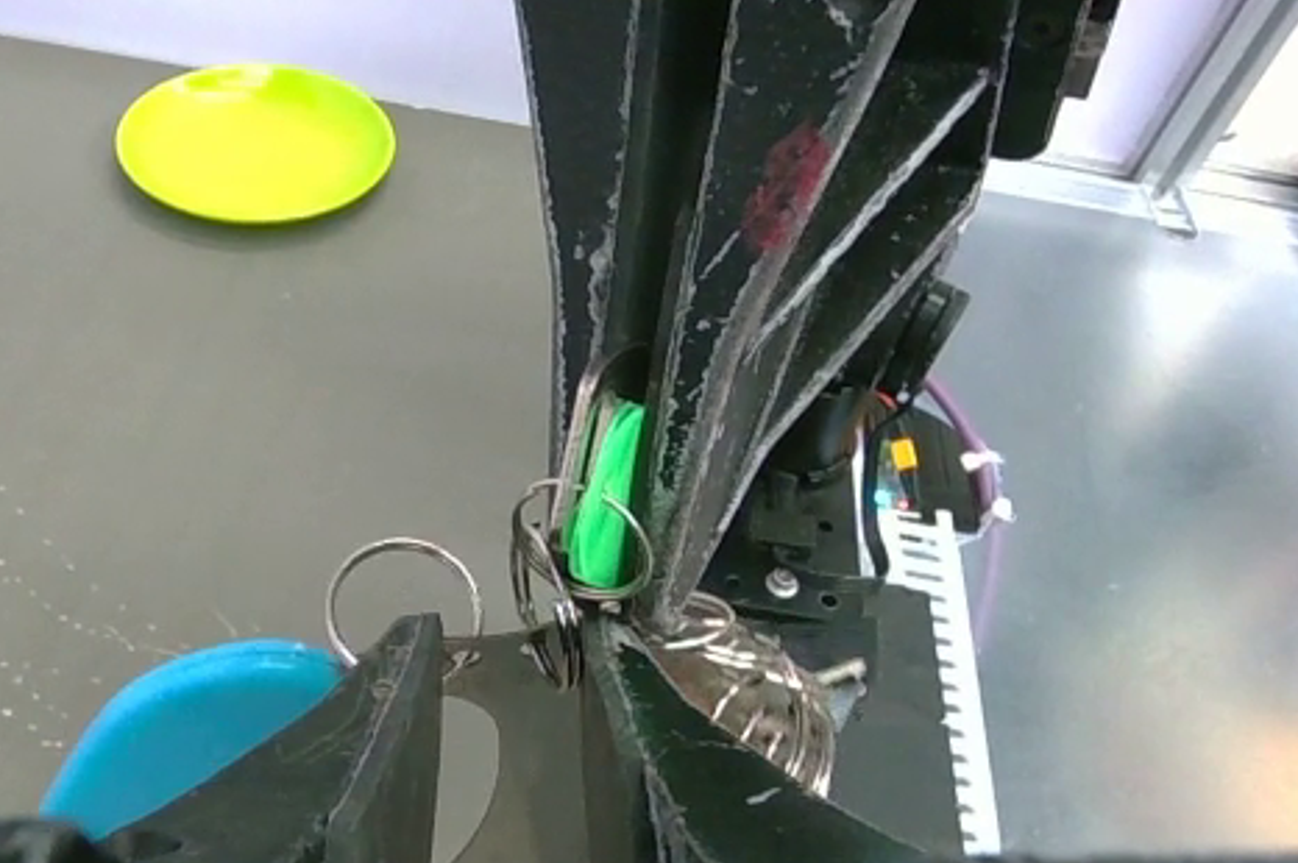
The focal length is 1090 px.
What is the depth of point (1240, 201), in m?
0.696
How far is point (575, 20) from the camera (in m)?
0.108
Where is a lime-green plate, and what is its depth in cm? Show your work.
Pixel: (257, 143)
Opposite edges: (115, 144), (394, 144)
Apparent span = 394 - 115 = 279 px
Actual span ≈ 15.3 cm
Depth = focal length × actual span / apparent span = 1090 × 15.3 / 279 = 59.8 cm
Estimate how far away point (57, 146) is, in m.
0.614
